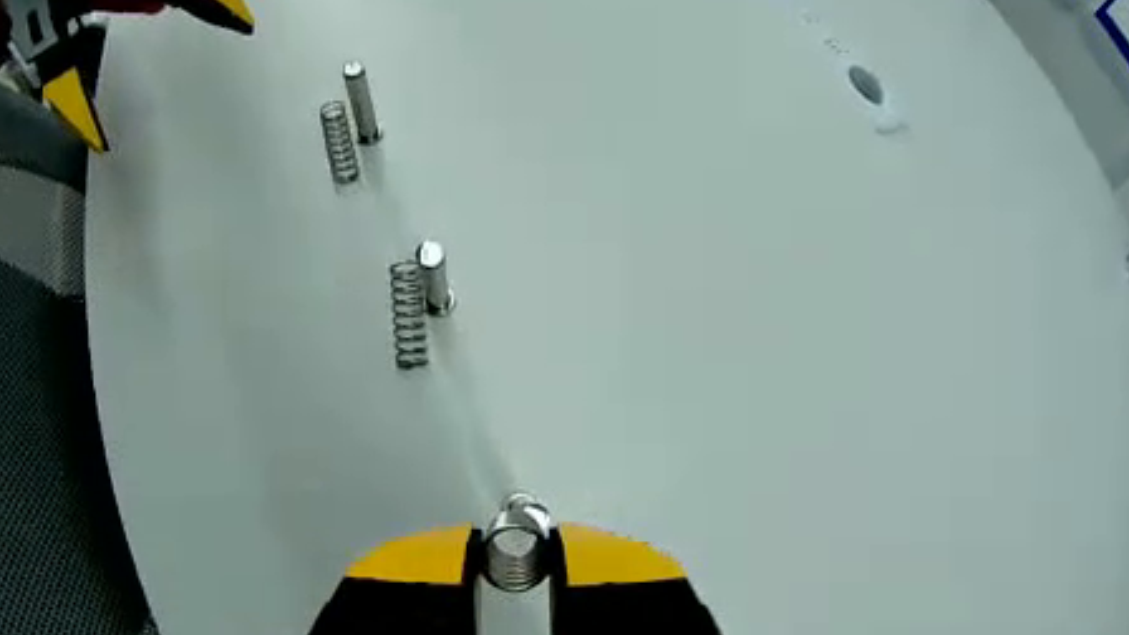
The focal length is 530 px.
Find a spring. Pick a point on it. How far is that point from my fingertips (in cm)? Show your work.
Where the fingertips would meet: at (531, 520), depth ≈ 12.5 cm
Spring: at (409, 308), depth ≈ 25.3 cm
Forward = object depth − fingertip depth = 25.3 − 12.5 = 12.8 cm
Right of the fingertips ≈ -5.6 cm
Down from the fingertips ≈ -4.7 cm
Distance = √(forward² + right² + down²) = √(12.8² + (-5.6)² + (-4.7)²) = 14.7 cm
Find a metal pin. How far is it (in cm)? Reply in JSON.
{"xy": [359, 89], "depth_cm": 24.9}
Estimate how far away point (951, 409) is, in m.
0.255
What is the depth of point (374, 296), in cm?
25.6
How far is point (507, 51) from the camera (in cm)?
32.4
